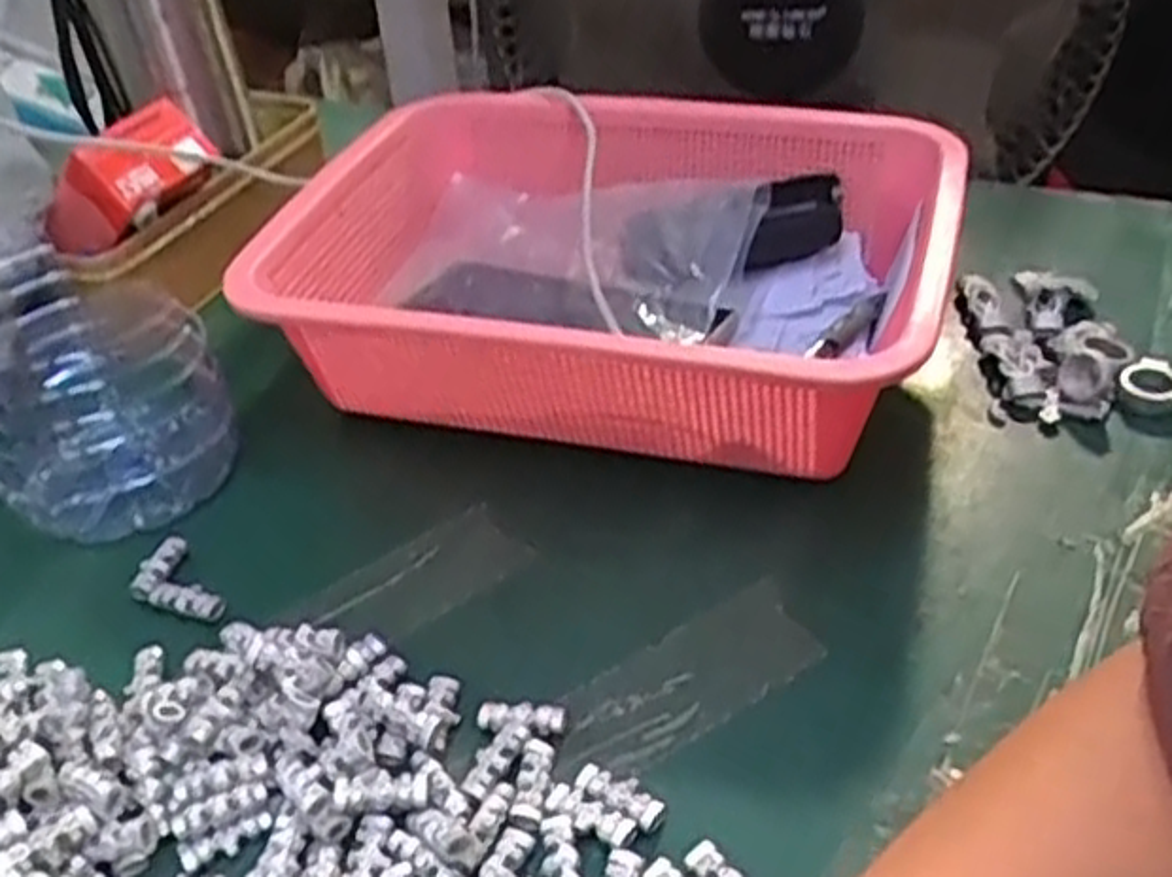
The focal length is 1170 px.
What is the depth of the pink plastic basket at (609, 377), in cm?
55.0
